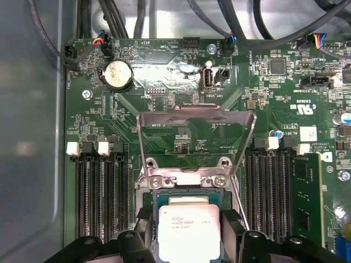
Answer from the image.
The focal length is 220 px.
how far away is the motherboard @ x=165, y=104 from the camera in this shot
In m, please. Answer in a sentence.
From where the picture was taken, the motherboard @ x=165, y=104 is about 0.166 meters away.
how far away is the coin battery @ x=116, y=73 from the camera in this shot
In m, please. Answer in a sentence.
From where the picture was taken, the coin battery @ x=116, y=73 is about 0.160 meters away.
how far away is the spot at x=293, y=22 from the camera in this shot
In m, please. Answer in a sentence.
From where the picture was taken, the spot at x=293, y=22 is about 0.188 meters away.
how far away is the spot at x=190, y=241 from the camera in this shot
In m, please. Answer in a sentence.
From where the picture was taken, the spot at x=190, y=241 is about 0.145 meters away.
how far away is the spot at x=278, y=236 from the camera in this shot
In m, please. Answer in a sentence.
From where the picture was taken, the spot at x=278, y=236 is about 0.160 meters away.
